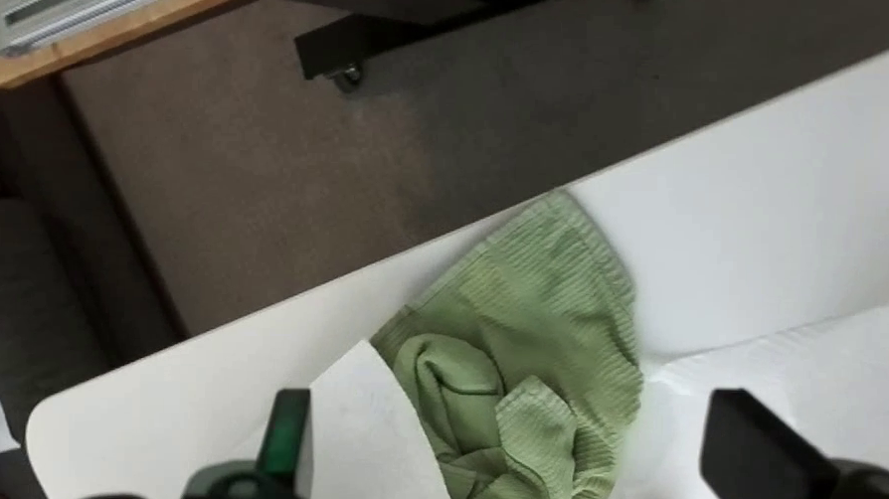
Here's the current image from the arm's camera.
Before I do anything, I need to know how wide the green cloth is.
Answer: 19.0 centimetres
